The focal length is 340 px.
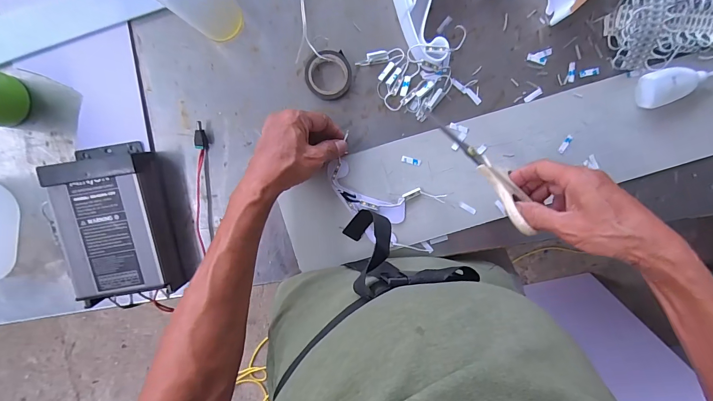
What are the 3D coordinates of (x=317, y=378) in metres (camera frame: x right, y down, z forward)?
(-0.029, 0.133, 0.256)

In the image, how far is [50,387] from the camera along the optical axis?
1245mm

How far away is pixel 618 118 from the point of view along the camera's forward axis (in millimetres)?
459

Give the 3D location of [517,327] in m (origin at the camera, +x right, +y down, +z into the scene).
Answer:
(0.119, 0.094, 0.255)

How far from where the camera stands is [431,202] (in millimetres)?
455

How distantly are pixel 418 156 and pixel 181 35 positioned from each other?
33.4 cm

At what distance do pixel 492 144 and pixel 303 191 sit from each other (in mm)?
255

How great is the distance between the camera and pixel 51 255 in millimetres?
456

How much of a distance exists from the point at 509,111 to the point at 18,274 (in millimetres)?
678

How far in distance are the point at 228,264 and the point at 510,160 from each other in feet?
1.207

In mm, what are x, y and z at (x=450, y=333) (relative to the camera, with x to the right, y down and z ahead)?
(67, 95, 246)

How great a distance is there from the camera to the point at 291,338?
13.29 inches

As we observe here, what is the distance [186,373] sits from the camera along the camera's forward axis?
280 millimetres

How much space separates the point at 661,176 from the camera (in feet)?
1.566

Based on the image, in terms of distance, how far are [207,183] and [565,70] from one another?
49.0cm

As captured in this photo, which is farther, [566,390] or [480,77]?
[480,77]

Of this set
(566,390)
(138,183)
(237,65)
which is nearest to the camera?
(566,390)

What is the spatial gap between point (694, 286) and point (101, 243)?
1.905 feet

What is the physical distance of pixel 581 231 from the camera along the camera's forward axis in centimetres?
31.4

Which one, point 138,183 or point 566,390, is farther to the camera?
point 138,183

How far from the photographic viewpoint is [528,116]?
0.454 meters

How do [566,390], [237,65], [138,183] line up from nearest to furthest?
[566,390]
[138,183]
[237,65]

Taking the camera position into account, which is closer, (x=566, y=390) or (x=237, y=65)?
(x=566, y=390)
